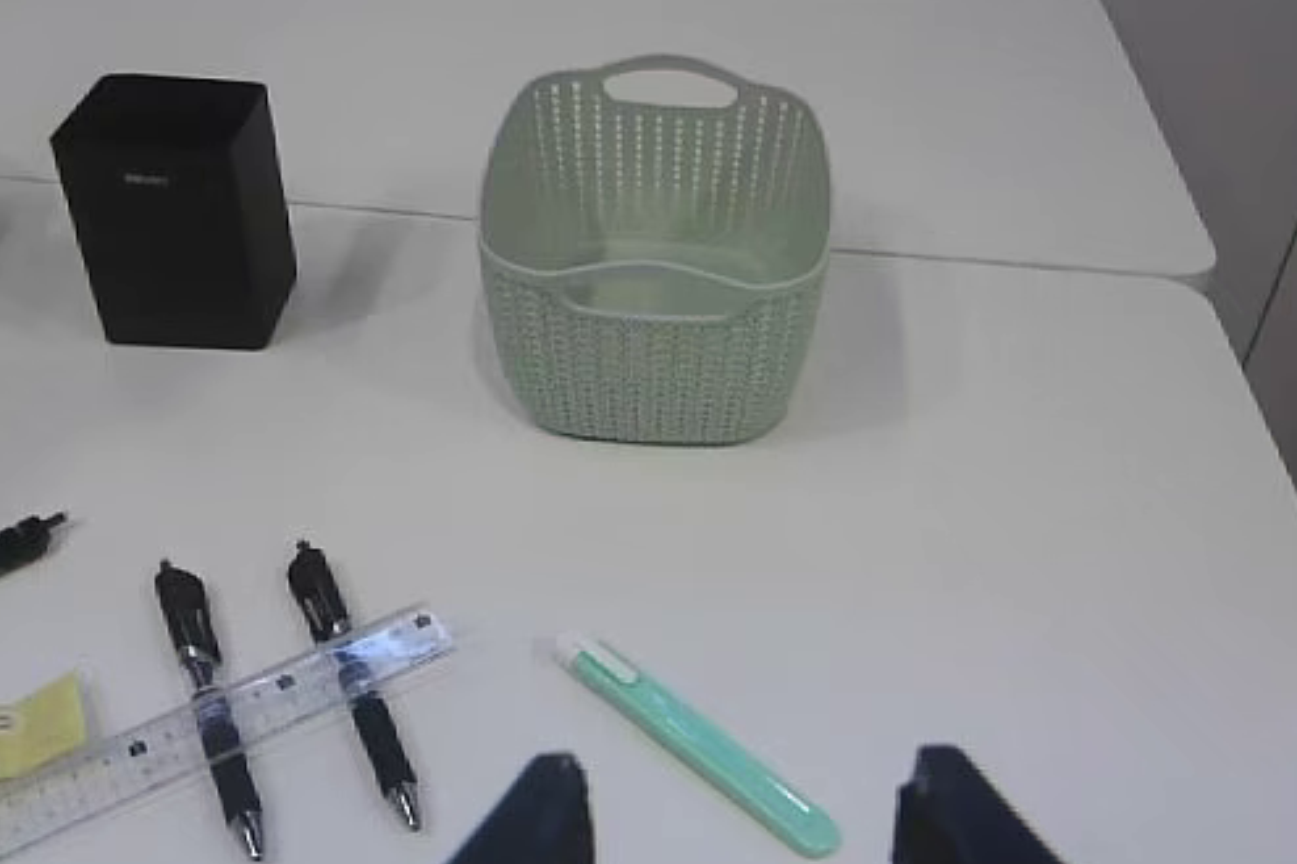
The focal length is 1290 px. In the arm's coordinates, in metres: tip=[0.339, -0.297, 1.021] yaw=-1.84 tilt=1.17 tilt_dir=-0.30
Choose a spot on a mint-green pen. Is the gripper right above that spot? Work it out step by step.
Mint-green pen: at (597, 665)
Spot straight below the gripper: below the image
Error right in the image ≈ -0.024 m
Error up in the image ≈ 0.216 m
Image right, in the arm's axes = (cos(yaw), sin(yaw)) = (cos(-1.84), sin(-1.84)) = (-0.266, -0.964)
Image up, in the arm's axes = (-sin(yaw), cos(yaw)) = (0.964, -0.266)
Move = error right × image right + error up × image up = -0.024 × (-0.266, -0.964) + 0.216 × (0.964, -0.266) = (0.215, -0.034) m
Target = tip + move = (0.339, -0.297) + (0.215, -0.034) = (0.554, -0.331) m
Length of the move = √(0.215² + (-0.034)²) = 0.218 m
Lined up (within 0.02 m)? 0.218 ≥ 0.02, so no
